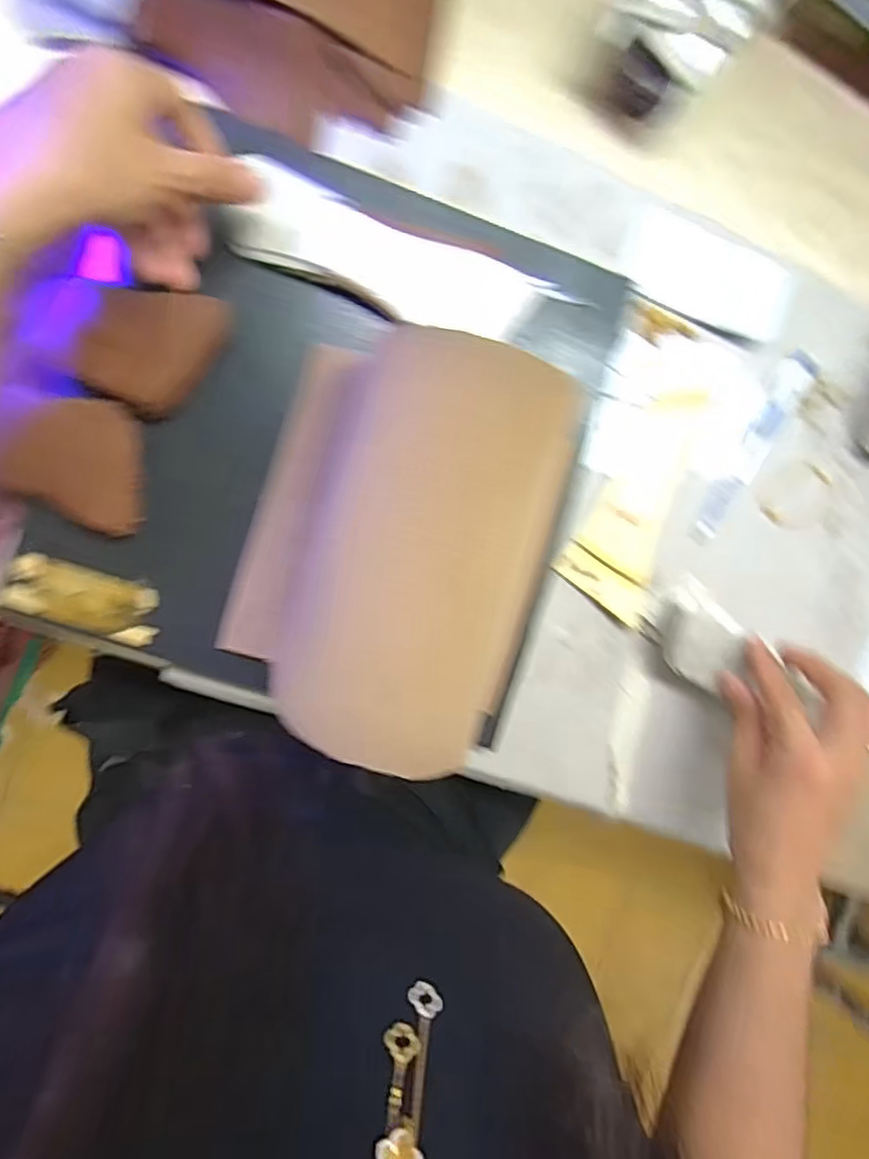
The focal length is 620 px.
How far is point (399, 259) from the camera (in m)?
0.343
